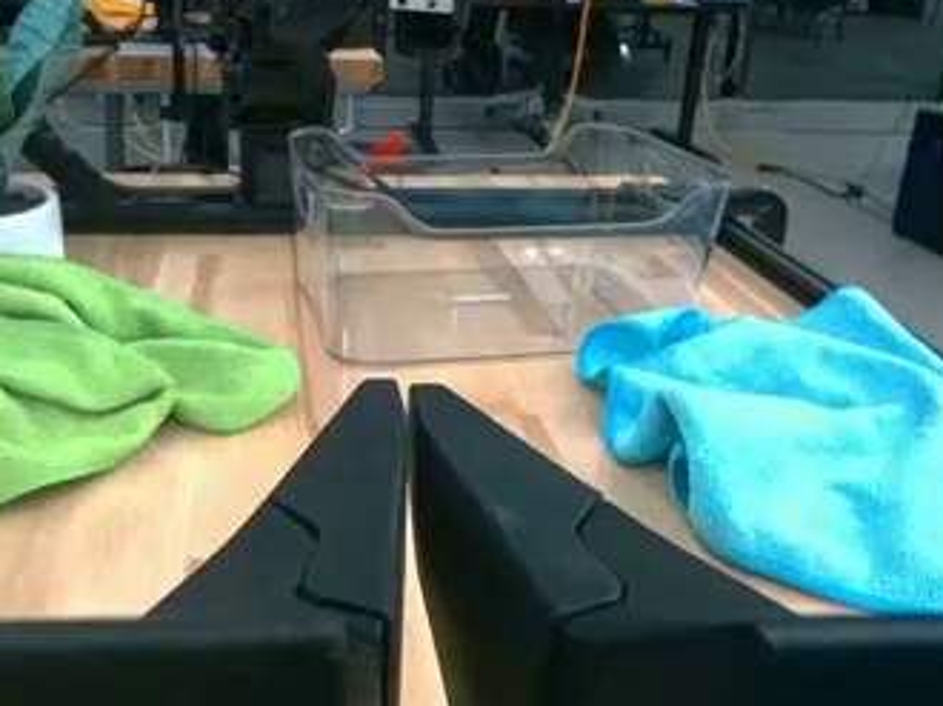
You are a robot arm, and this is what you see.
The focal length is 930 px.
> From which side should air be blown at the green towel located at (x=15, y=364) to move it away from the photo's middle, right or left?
right
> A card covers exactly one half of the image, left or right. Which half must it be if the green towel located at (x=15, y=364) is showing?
right
